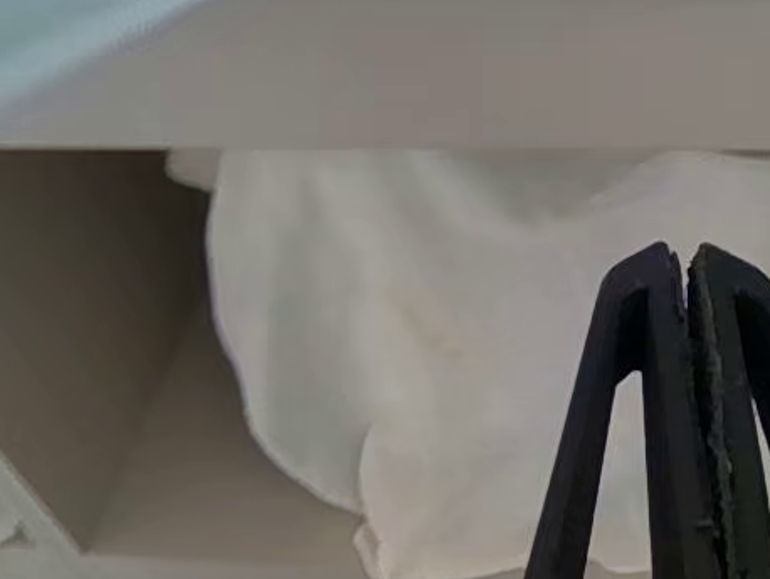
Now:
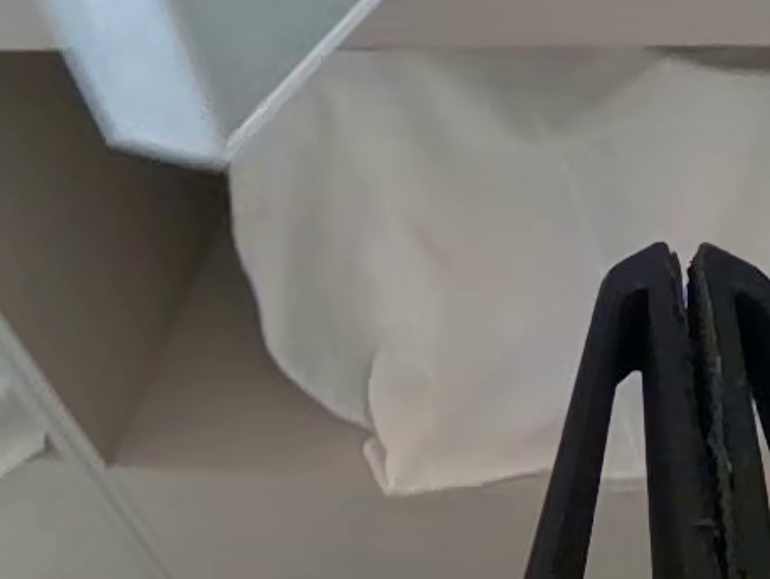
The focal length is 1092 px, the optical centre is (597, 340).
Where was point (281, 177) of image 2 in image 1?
[262, 257]
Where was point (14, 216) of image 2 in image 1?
out of view
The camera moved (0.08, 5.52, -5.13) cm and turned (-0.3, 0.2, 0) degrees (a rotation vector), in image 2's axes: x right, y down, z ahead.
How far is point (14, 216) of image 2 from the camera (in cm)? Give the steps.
In image 1: out of view, so can't triangulate
Estimated depth: about 73.9 cm
